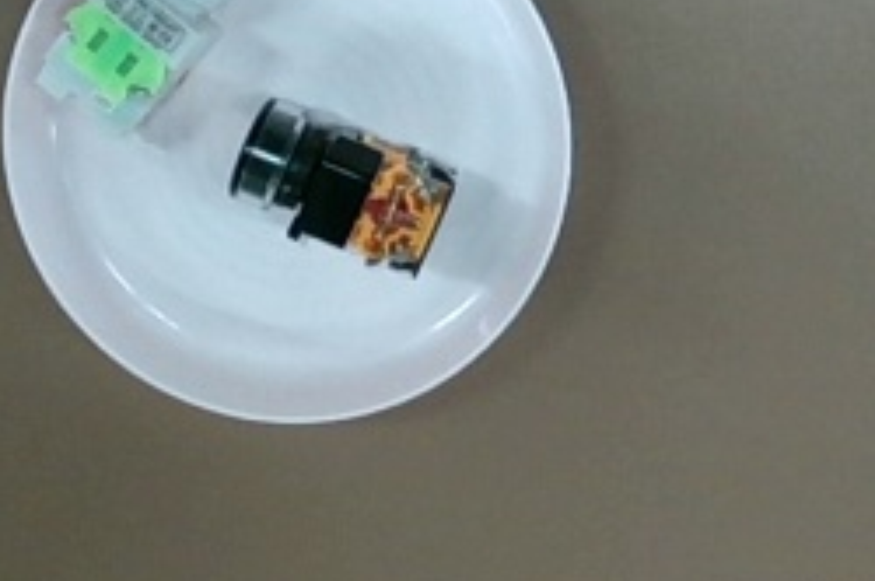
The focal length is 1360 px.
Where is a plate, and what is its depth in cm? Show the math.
Position in the image: (376, 12)
Edges: (5, 140), (568, 140)
Size in pixels = 568 - 5 = 563 px
Actual size: about 18.4 cm
Distance = focal length * actual size / size in pixels = 1360 * 18.4 / 563 = 44.4 cm
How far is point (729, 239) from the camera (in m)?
0.45
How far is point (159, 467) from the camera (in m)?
0.47
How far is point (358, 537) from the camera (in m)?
0.47
